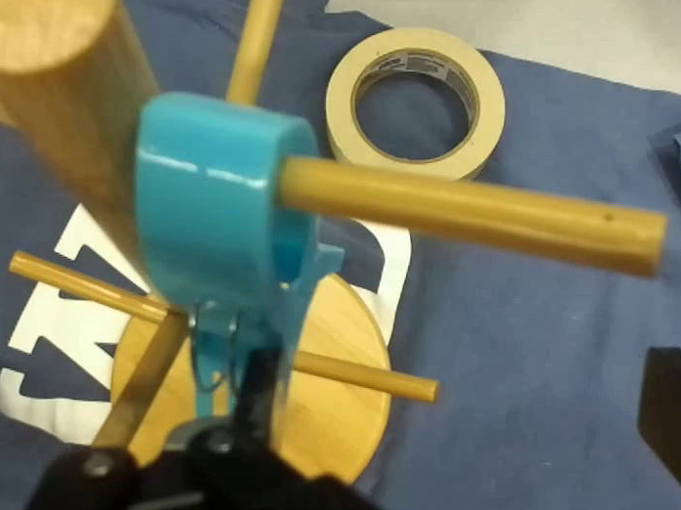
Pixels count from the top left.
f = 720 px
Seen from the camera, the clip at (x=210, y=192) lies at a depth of 11.4 cm.
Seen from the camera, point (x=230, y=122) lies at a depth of 11.4 cm.
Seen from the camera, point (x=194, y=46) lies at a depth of 48.6 cm.
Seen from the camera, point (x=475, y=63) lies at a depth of 46.1 cm.
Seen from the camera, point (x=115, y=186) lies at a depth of 13.6 cm.
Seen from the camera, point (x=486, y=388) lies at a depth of 41.6 cm.
